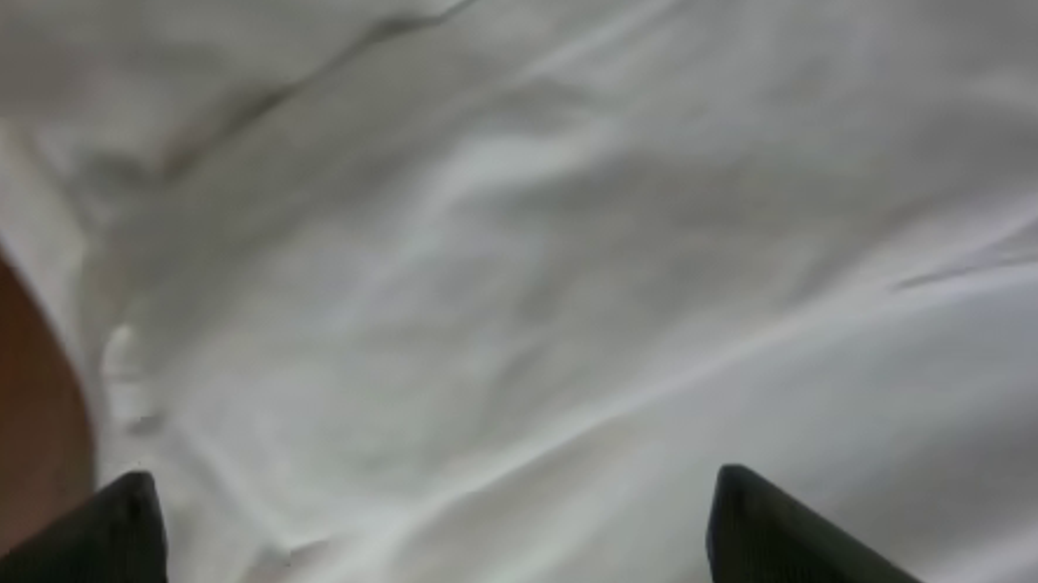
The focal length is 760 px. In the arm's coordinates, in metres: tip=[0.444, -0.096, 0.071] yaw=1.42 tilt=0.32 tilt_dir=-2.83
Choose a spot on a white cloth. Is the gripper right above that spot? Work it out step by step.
White cloth: pixel (490, 239)
Going straight down, the gripper lands at: (491, 334)
Error right in the picture ≈ -0.001 m
Error up in the picture ≈ 0.022 m
Picture right, in the arm's axes = (cos(yaw), sin(yaw)) = (cos(1.42), sin(1.42)) = (0.150, 0.989)
Picture up, in the arm's axes = (-sin(yaw), cos(yaw)) = (-0.989, 0.150)
Move = error right × picture right + error up × picture up = -0.001 × (0.150, 0.989) + 0.022 × (-0.989, 0.150) = (-0.022, 0.002) m
Target = tip + move = (0.444, -0.096) + (-0.022, 0.002) = (0.422, -0.094) m
Length of the move = √((-0.022)² + 0.002²) = 0.022 m
Lined up (within 0.02 m)? 0.022 ≥ 0.02, so no
